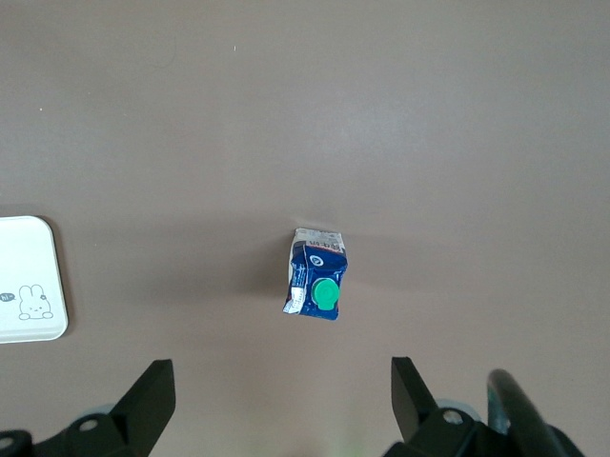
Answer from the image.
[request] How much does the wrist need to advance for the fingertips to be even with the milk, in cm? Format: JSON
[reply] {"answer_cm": 25.9}
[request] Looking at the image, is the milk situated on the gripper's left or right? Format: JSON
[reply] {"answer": "right"}
